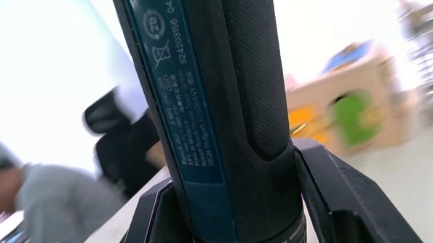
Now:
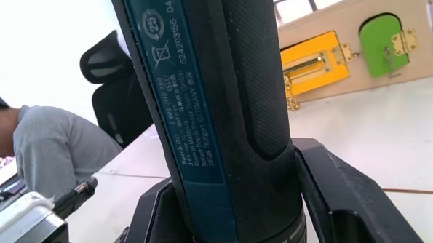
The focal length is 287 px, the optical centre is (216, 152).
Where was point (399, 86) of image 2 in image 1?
[373, 152]
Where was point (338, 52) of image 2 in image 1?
[317, 122]
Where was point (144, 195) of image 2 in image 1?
on the gripper
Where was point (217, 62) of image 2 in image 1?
on the gripper
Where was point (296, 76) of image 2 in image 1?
hidden
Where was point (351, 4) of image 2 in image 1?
[320, 83]
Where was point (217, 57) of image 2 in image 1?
on the gripper
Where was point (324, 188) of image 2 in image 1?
on the gripper
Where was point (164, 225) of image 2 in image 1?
on the gripper
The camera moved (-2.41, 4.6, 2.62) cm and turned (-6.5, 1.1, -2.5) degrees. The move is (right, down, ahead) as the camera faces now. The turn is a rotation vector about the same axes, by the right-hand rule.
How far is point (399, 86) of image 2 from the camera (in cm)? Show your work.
Match in image 1: (373, 152)
Lens distortion: small
With the camera's turn undone = (373, 152) rotated by (6.5, -1.1, 2.5) degrees = (367, 126)
Parallax in y = 126 - 86 = 40 px
Pixels from centre = 126 - 152 = -26 px
Depth = (focal length * move down - pixels from centre * move ahead) / parallax = (287 * 4.6 - (-26) * 2.62) / 40 = (1320.2 - (-68.12)) / 40 = 1388.32 / 40 = 34.7 cm
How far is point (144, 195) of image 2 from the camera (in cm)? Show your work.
Match in image 1: it moves with the camera, so can't triangulate
Estimated depth ~ 8.3 cm
